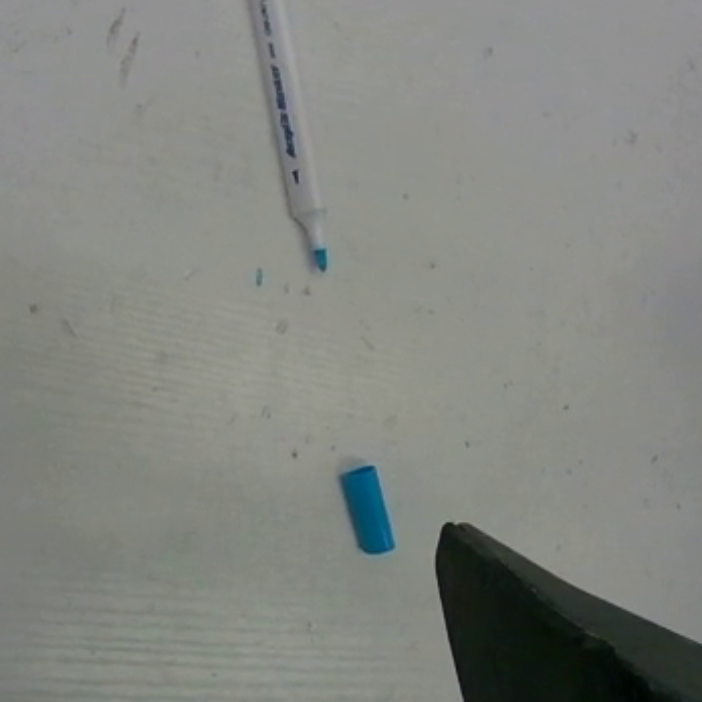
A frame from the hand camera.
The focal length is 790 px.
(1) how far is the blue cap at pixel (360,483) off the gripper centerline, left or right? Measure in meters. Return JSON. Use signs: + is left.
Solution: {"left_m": -0.045}
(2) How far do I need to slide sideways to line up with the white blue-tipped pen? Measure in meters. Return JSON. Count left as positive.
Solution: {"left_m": -0.016}
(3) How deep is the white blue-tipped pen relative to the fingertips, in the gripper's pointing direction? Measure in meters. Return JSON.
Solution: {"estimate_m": 0.202}
